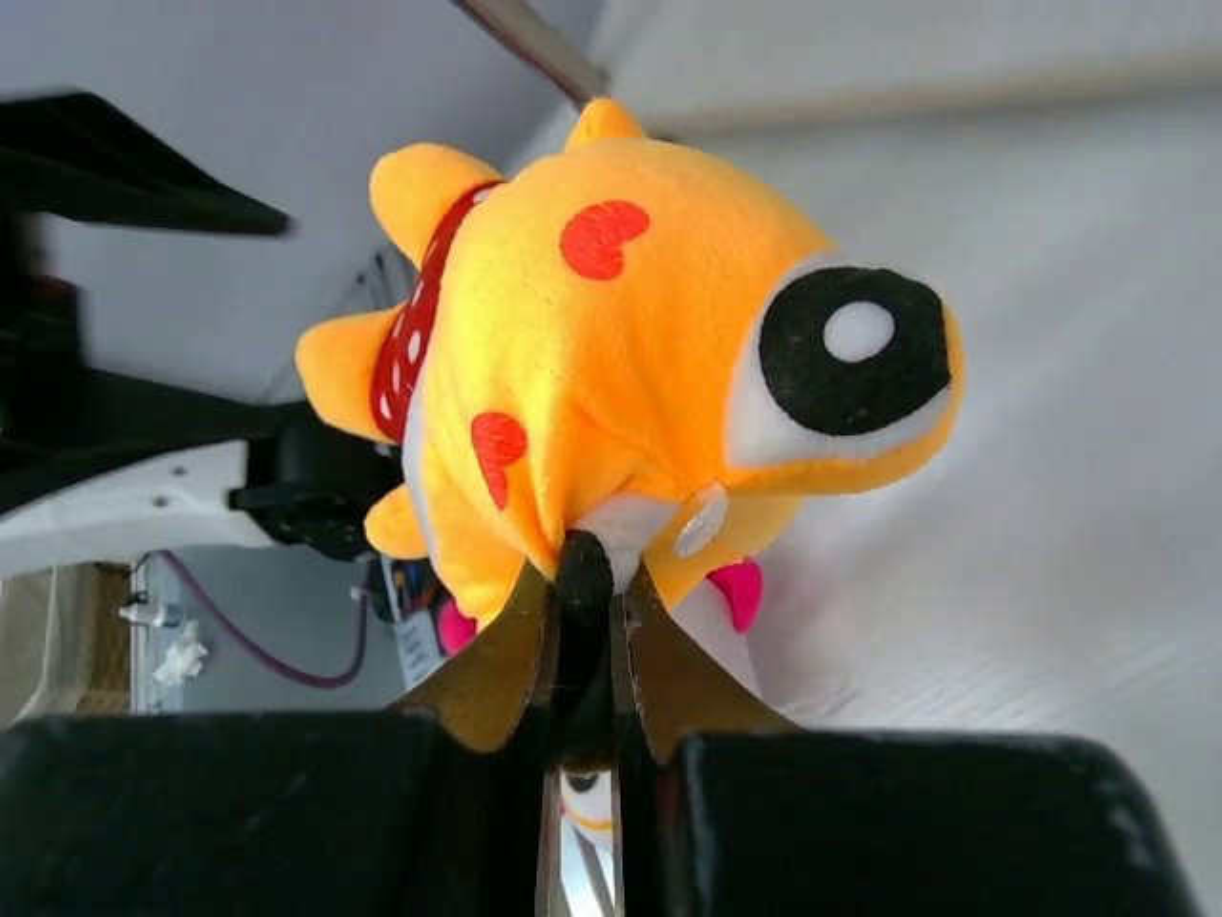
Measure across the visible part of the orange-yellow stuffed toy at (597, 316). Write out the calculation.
Actual span ≈ 8.3 cm
Edges: (517, 174), (735, 560)
Span in the image = √((735 - 517)² + (560 - 174)²) = 443 px
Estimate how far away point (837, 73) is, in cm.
33.6
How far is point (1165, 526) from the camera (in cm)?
27.1
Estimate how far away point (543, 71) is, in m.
0.420
